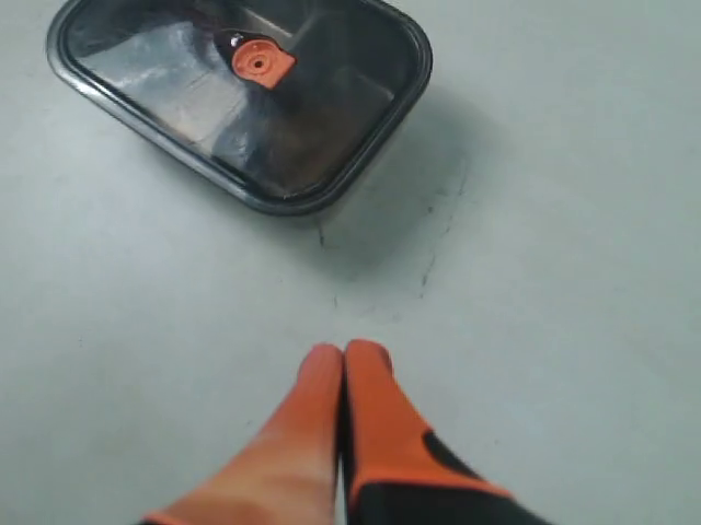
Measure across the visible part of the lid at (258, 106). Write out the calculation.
True span ≈ 17.5 cm
Endpoints: (102, 106), (410, 106)
Span in pixels = 410 - 102 = 308 px
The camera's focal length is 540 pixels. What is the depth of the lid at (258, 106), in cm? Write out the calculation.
Distance = focal length * true span / span in pixels = 540 * 17.5 / 308 = 30.7 cm
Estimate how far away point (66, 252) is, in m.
0.364
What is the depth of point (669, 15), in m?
0.389
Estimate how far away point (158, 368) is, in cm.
33.4
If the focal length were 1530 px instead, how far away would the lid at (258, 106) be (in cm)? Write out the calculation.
Distance = focal length * true span / span in pixels = 1530 * 17.5 / 308 = 86.9 cm
